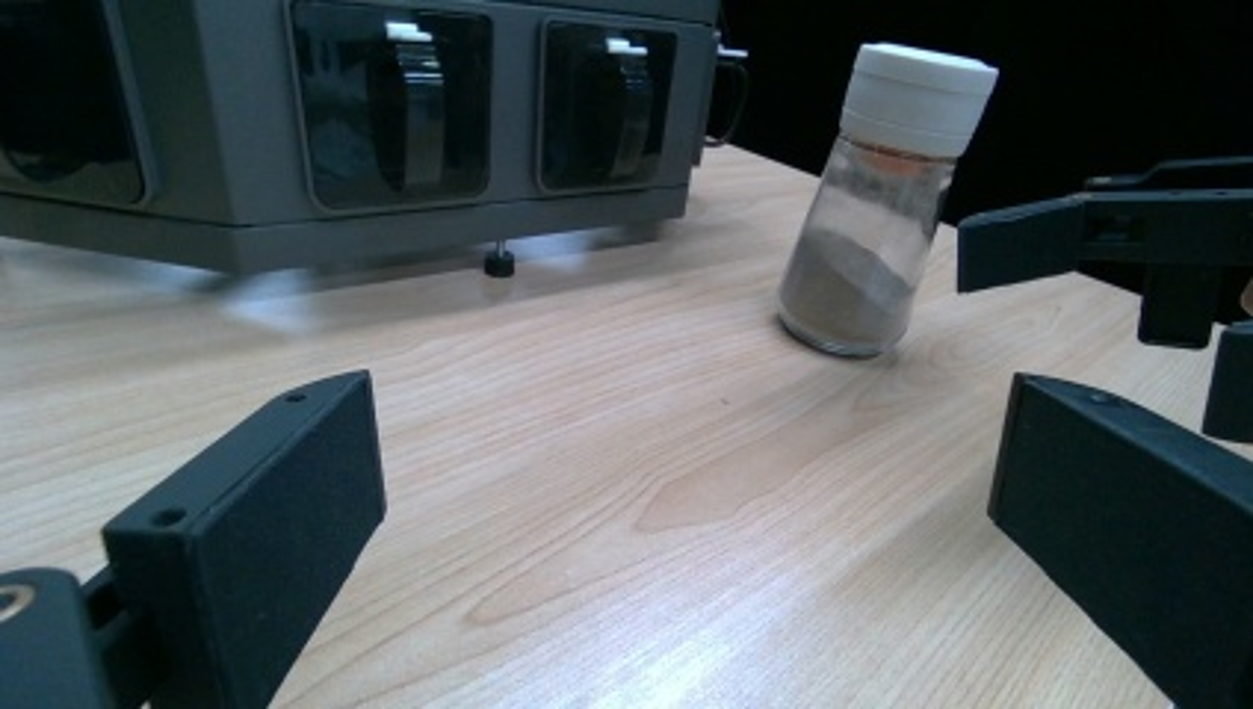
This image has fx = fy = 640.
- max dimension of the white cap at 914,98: 0.055 m.
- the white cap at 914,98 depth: 0.268 m.
